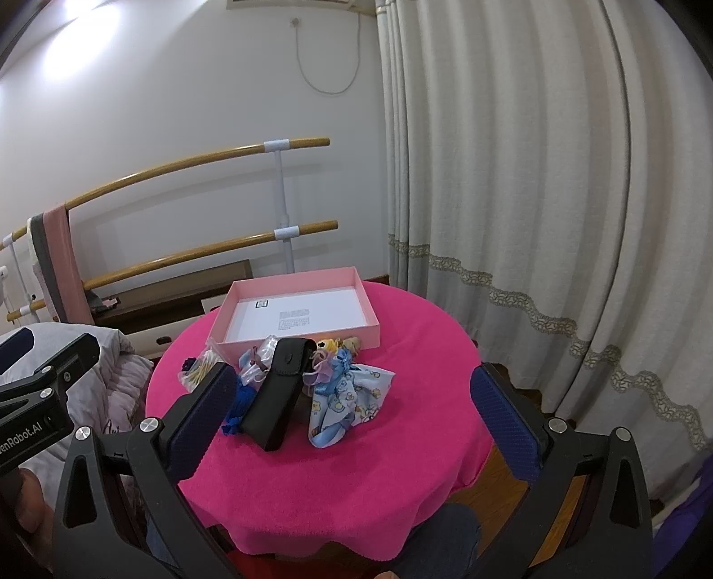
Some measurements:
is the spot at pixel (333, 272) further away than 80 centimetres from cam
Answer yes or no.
no
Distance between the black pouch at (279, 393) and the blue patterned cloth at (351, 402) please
roughly 8.7 centimetres
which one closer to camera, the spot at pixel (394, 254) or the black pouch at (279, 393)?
the black pouch at (279, 393)
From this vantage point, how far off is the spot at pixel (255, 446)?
roughly 28.3 centimetres
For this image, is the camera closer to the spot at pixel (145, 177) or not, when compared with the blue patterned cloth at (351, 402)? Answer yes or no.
no
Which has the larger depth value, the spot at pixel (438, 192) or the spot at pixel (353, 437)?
the spot at pixel (438, 192)
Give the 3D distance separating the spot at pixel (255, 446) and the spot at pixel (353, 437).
roughly 12.0 centimetres
